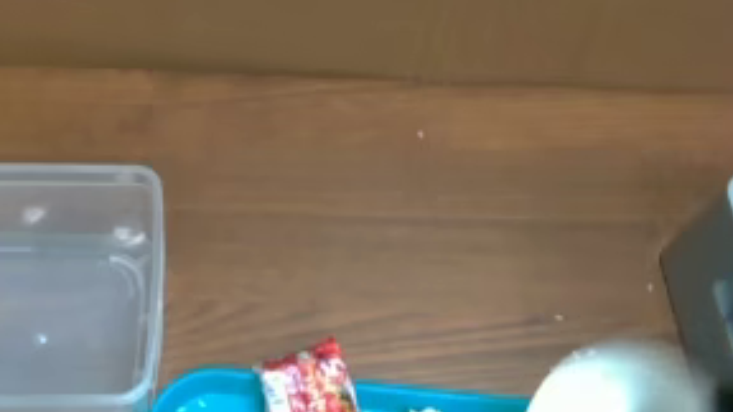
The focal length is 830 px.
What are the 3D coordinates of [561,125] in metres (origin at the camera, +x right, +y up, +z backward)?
(0.179, 0.076, -0.817)

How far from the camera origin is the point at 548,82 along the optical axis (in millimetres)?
843

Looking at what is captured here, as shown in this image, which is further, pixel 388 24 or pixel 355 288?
pixel 388 24

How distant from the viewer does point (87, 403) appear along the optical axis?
488 millimetres

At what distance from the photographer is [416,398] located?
2.033 ft

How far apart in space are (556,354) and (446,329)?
0.085m

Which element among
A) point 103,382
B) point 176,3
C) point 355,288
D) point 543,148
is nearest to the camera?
point 103,382

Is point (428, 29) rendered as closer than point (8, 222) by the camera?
No

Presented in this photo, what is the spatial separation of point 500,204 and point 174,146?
0.971ft

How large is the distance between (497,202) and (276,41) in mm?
252

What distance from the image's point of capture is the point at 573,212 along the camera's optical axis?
760 millimetres

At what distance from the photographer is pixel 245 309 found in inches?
25.91

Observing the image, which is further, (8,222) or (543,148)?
(543,148)

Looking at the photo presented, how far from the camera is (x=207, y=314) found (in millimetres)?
650

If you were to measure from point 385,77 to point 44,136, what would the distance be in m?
0.334

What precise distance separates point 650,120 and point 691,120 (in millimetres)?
39

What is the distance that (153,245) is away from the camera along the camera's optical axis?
0.562m

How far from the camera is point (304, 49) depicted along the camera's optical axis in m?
0.791

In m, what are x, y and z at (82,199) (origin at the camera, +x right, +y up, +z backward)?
(-0.216, 0.005, -0.606)

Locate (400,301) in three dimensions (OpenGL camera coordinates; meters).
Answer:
(0.025, -0.077, -0.683)

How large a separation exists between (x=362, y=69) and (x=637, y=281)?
12.29 inches

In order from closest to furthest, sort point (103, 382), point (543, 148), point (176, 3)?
point (103, 382) < point (176, 3) < point (543, 148)

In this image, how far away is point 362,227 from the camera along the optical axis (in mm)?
720
